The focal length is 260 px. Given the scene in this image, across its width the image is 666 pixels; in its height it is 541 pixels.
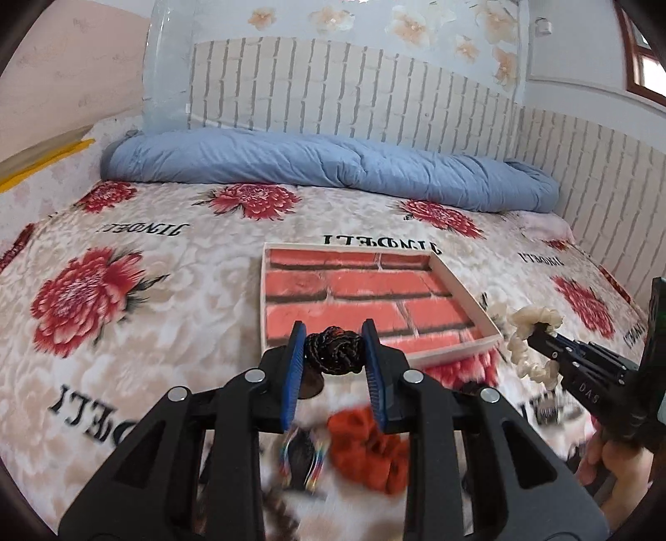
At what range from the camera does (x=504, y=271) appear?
1.742ft

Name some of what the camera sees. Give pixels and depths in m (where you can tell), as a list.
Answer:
- orange scrunchie [369, 450]: 0.182 m
- flowered bed [146, 291]: 0.319 m
- shallow brick-patterned tray [402, 319]: 0.365 m
- striped hair tie [302, 460]
- cream scrunchie [518, 348]

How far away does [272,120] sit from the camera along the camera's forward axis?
3.448 feet

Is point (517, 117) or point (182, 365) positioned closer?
point (182, 365)

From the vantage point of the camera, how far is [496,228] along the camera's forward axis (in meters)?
0.806

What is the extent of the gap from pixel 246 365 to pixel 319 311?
0.129 meters

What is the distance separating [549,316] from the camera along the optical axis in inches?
6.10

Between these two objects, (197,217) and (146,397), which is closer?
(146,397)

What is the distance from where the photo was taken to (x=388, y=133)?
114.3 centimetres

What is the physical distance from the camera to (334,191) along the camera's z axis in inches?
31.61

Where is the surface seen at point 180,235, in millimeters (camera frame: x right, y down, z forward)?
(-319, -62, 469)

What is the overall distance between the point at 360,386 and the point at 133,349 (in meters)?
0.282

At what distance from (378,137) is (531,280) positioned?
3.174 feet

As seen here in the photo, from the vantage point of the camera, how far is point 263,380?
0.073 metres

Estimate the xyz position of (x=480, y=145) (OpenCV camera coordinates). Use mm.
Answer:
(850, -687, 1190)

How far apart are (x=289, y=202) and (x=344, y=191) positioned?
0.219m

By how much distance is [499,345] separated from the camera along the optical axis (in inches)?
13.51

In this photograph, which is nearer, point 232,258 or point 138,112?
point 232,258
